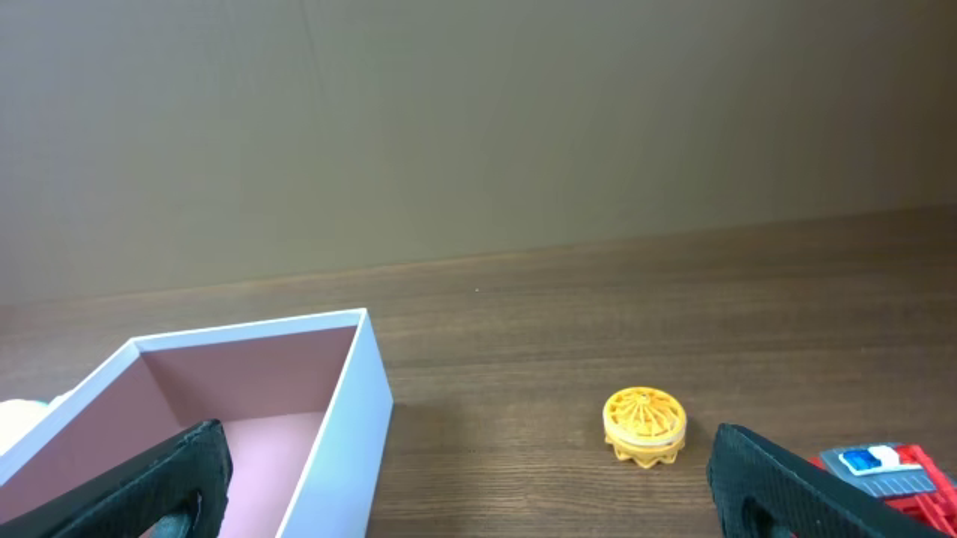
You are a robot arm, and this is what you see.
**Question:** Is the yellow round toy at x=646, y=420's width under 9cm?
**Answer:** yep

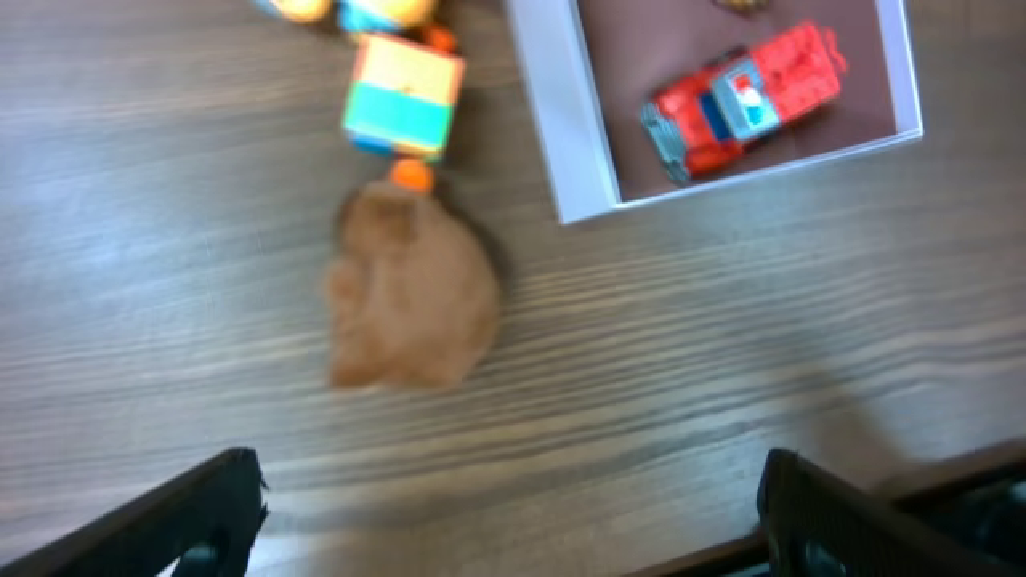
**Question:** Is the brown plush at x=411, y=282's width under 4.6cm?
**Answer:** nope

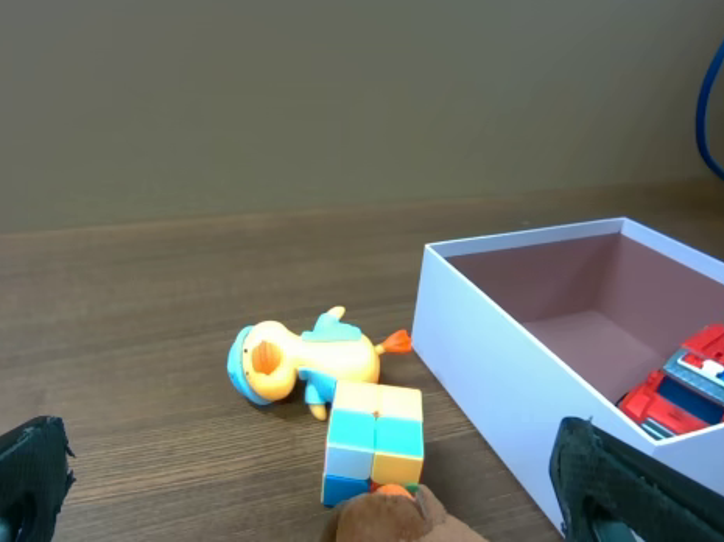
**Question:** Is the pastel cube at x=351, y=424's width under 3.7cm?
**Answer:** yep

